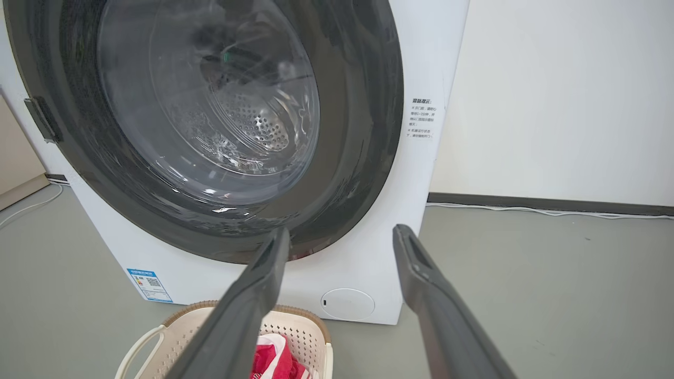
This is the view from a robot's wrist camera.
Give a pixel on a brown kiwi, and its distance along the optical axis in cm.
I don't see a brown kiwi.
Point to the basket.
[185, 329]
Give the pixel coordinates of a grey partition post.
This image doesn't seem to have a grey partition post in it.
How far from the camera would you say the surface at [73, 132] is? Answer in a sentence.
Looking through the camera, the surface at [73, 132] is about 35.2 cm away.
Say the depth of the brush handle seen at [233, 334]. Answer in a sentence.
I'd need a view that shows the brush handle, and this one doesn't.
